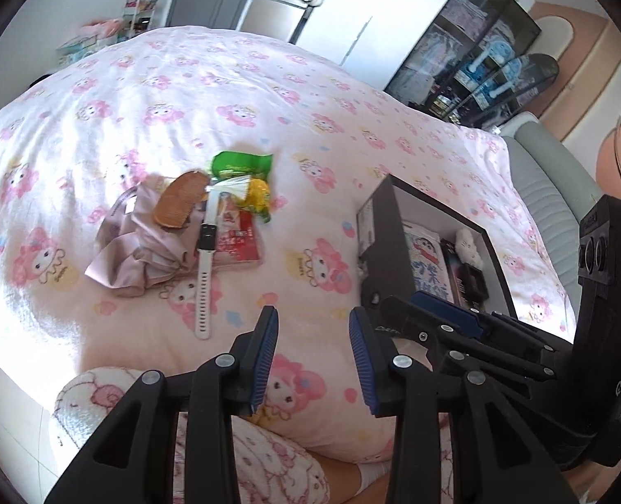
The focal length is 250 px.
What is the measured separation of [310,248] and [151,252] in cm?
21.5

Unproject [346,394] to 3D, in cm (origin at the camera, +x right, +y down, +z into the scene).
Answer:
(4.0, 15.8, 24.4)

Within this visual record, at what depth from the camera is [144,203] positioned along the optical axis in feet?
0.865

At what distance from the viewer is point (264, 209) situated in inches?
13.62

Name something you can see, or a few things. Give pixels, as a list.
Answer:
- dark glass cabinet (472,68)

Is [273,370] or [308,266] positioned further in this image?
[308,266]

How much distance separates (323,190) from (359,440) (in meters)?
0.388

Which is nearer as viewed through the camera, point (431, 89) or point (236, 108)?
point (236, 108)

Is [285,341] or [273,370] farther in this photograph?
[285,341]

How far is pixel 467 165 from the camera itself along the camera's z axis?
86.9 cm

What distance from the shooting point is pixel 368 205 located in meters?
0.439

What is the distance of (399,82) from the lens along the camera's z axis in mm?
1520

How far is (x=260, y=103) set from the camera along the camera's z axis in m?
0.499

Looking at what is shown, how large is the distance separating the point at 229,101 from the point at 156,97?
165 mm

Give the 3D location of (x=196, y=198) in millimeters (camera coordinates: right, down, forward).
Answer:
(-153, -72, 309)

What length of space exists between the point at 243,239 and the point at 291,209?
9.9 cm

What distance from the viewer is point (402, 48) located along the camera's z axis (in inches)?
49.84

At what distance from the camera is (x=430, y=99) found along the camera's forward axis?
157.4 cm
